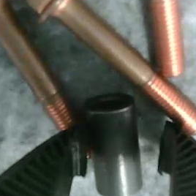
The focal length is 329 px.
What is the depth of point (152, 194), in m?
0.133
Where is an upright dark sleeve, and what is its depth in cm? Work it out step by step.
Location: (115, 146)
Edges: (91, 149), (138, 143)
Apparent size = √((138 - 91)² + (149 - 143)²) = 47 px
Physical size ≈ 1.6 cm
Depth = focal length × physical size / apparent size = 329 × 1.6 / 47 = 11.2 cm
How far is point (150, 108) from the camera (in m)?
0.122
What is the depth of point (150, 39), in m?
0.114
